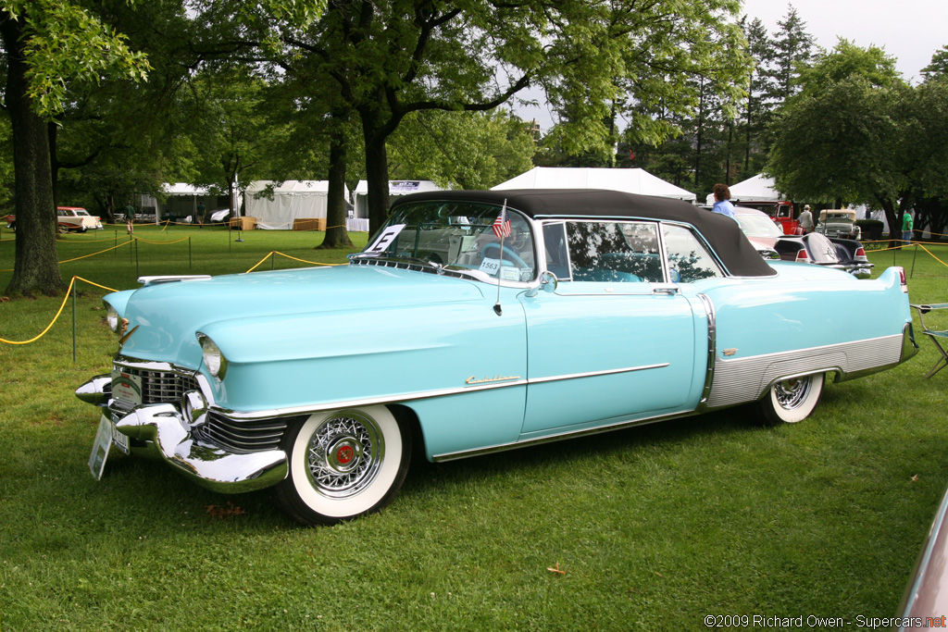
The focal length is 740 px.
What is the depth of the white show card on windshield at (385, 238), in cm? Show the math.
Opposite edges: (364, 253), (405, 225)
Real span ≈ 32.2 cm
Span in the image = √((405 - 364)² + (253 - 225)²) = 50 px
Distance = focal length · real span / span in the image = 740 · 32.2 / 50 = 476.6 cm
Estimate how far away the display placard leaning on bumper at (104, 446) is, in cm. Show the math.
Opposite edges: (113, 423), (96, 479)
Real span ≈ 30.0 cm
Span in the image = √((113 - 96)² + (479 - 423)²) = 59 px
Distance = focal length · real span / span in the image = 740 · 30.0 / 59 = 376.3 cm
